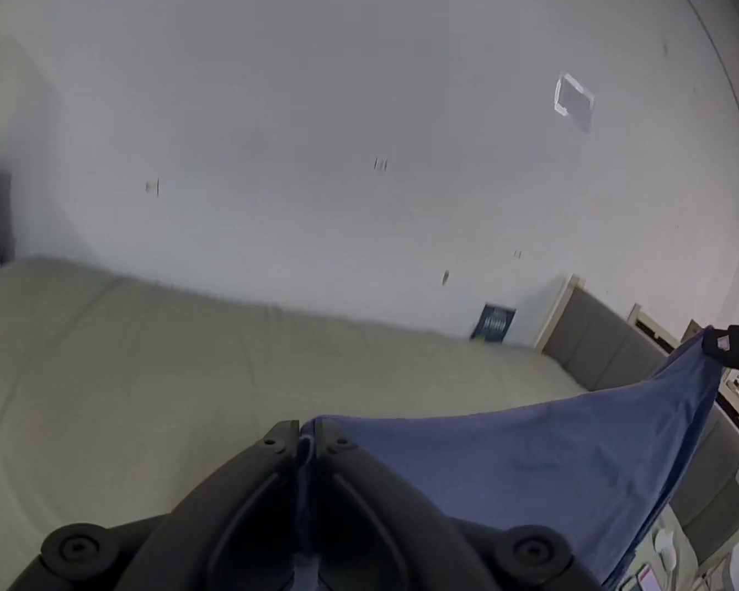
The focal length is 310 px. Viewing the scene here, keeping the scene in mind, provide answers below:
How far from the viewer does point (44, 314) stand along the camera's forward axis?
451mm

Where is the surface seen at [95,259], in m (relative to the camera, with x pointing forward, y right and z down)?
(0.748, -0.883, -0.116)

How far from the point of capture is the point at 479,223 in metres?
1.02

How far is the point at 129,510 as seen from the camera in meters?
0.27

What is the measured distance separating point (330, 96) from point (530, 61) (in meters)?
0.72

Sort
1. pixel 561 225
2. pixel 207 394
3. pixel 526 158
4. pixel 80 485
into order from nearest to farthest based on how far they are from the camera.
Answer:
pixel 80 485, pixel 207 394, pixel 526 158, pixel 561 225

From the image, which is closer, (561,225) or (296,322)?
(296,322)

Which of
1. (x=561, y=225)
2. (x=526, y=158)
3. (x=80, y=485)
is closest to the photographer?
(x=80, y=485)

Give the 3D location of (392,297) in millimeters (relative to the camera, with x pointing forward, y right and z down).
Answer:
(1062, 79, 8)

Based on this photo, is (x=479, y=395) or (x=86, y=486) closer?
(x=86, y=486)

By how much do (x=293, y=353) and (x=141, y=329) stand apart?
14.58 inches

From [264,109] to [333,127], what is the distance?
0.641 feet

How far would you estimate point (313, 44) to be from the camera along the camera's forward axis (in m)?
0.66

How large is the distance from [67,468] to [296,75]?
3.252 feet

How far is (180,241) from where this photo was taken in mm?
809

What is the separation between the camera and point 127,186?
0.69 m

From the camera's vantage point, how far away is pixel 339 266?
3.172 feet

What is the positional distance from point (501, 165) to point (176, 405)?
1.12 meters

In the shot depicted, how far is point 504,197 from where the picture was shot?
39.52 inches

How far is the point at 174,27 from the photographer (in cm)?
52.9

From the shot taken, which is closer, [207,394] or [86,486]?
[86,486]

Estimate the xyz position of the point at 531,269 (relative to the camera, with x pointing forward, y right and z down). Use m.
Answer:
(1.166, 0.655, -0.100)

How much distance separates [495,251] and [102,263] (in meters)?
1.36
